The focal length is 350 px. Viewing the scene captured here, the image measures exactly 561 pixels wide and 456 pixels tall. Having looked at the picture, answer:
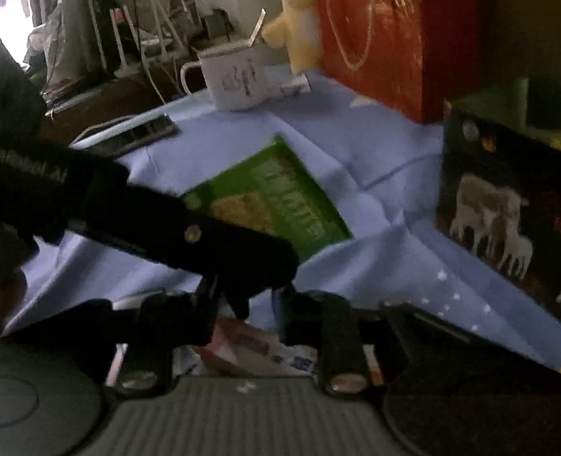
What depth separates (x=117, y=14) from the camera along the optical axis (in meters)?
0.635

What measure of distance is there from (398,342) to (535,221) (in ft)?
0.411

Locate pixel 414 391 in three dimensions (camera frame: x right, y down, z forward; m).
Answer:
(0.024, 0.029, 0.055)

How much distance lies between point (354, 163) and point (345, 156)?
0.051ft

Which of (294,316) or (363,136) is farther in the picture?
(363,136)

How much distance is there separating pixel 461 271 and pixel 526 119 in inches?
5.80

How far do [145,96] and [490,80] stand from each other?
67.4cm

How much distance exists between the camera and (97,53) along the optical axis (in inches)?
27.01

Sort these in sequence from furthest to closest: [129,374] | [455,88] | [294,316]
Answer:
1. [455,88]
2. [294,316]
3. [129,374]

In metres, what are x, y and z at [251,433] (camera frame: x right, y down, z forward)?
(-0.003, 0.030, 0.045)

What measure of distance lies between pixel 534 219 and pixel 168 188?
0.959 feet

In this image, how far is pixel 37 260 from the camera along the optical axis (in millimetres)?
266

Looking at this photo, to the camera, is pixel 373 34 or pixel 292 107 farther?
pixel 292 107

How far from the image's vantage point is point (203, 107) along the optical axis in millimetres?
493

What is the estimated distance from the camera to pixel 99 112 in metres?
0.670

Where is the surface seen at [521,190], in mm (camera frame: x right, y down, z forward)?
(121, -15, 147)

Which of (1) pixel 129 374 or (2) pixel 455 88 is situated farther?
(2) pixel 455 88

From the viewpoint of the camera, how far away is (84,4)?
609 mm

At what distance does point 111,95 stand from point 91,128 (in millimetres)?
174

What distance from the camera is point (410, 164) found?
27.5 cm

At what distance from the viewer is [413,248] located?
0.207m

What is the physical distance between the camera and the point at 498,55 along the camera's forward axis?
12.87 inches

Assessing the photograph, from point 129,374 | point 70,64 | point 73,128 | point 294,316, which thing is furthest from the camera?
point 70,64
